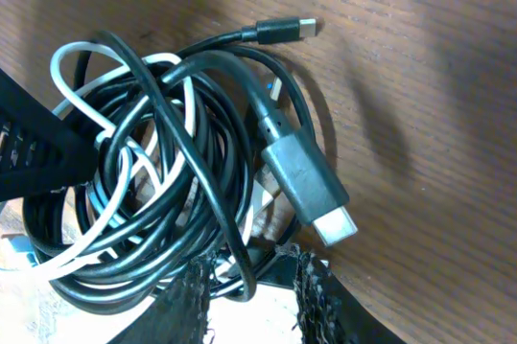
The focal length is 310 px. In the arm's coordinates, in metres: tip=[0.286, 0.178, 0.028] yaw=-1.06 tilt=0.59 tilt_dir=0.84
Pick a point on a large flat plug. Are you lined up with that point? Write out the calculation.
Large flat plug: pixel (312, 191)
Spot straight below the gripper: (257, 273)
Error right in the image ≈ 0.020 m
Error up in the image ≈ 0.029 m
Image right, in the arm's axes = (cos(yaw), sin(yaw)) = (cos(-1.06), sin(-1.06)) = (0.489, -0.872)
Image up, in the arm's axes = (-sin(yaw), cos(yaw)) = (0.872, 0.489)
Move = error right · image right + error up · image up = 0.020 · (0.489, -0.872) + 0.029 · (0.872, 0.489) = (0.035, -0.003) m
New position = tip + move = (0.286, 0.178) + (0.035, -0.003) = (0.321, 0.175) m
Length of the move = √(0.035² + (-0.003)²) = 0.035 m
Lined up (within 0.02 m)? 0.035 ≥ 0.02, so no
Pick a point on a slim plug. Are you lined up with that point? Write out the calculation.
Slim plug: pixel (288, 29)
Spot straight below the gripper: (257, 273)
Error right in the image ≈ 0.011 m
Error up in the image ≈ 0.099 m
Image right, in the arm's axes = (cos(yaw), sin(yaw)) = (cos(-1.06), sin(-1.06)) = (0.489, -0.872)
Image up, in the arm's axes = (-sin(yaw), cos(yaw)) = (0.872, 0.489)
Move = error right · image right + error up · image up = 0.011 · (0.489, -0.872) + 0.099 · (0.872, 0.489) = (0.092, 0.039) m
New position = tip + move = (0.286, 0.178) + (0.092, 0.039) = (0.378, 0.217) m
Length of the move = √(0.092² + 0.039²) = 0.100 m
Lined up (within 0.02 m)? 0.100 ≥ 0.02, so no
